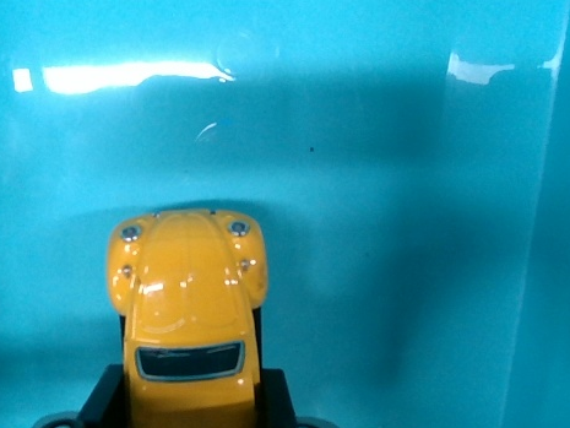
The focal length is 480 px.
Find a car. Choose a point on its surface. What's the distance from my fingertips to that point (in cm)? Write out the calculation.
Where the fingertips would meet: pixel (194, 410), depth ≈ 16.4 cm
Car: pixel (186, 269), depth ≈ 13.6 cm
Ahead = object depth - fingertip depth = 13.6 - 16.4 = -2.8 cm
Right of the fingertips ≈ 0.0 cm
Down from the fingertips ≈ -5.1 cm
Total distance = √(ahead² + right² + down²) = √((-2.8)² + 0.0² + (-5.1)²) = 5.8 cm
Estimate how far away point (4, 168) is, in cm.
17.2
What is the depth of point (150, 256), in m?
0.137
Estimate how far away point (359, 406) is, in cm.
19.8
